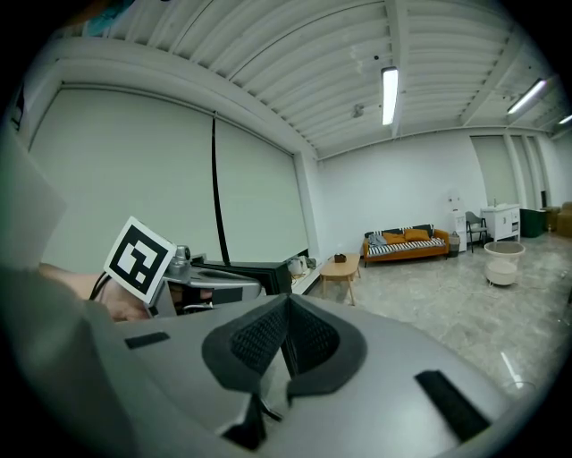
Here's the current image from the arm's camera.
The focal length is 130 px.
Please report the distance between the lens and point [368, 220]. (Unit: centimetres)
299.7 cm.
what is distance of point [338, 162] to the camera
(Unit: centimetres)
320.7 cm.
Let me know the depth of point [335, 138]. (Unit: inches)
107.2 in.
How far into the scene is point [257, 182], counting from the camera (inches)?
69.4 in.
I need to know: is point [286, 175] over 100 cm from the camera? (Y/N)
Y.
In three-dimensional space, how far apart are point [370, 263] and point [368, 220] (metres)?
1.028 m.
